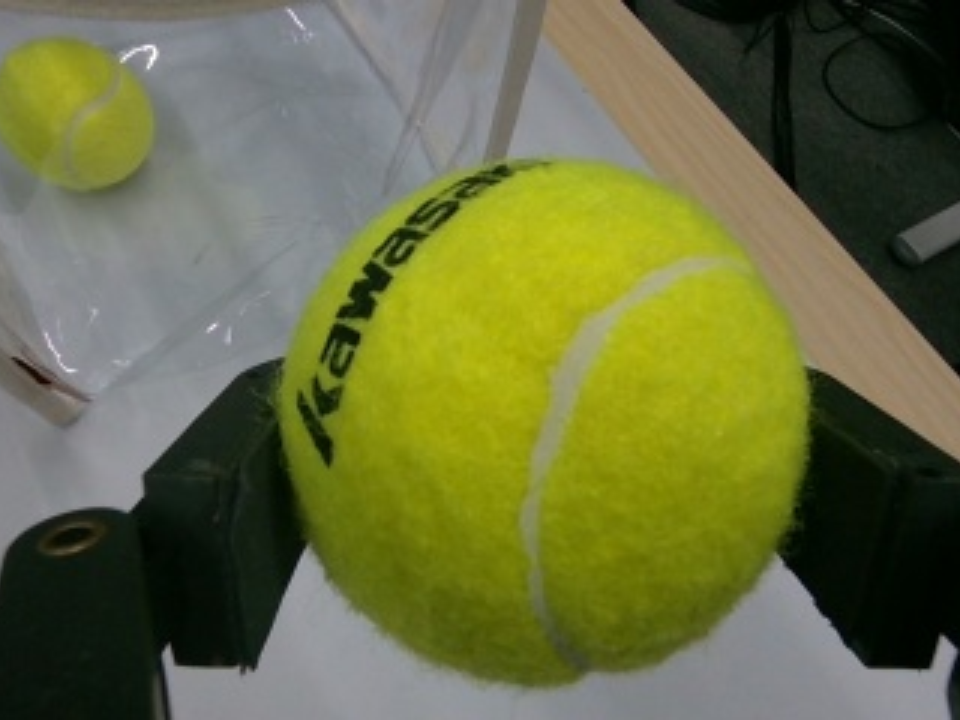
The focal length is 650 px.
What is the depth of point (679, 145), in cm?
43.0
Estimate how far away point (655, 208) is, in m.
0.073
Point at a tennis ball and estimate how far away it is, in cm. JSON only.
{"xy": [541, 397], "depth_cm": 6.2}
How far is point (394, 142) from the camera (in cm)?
37.1
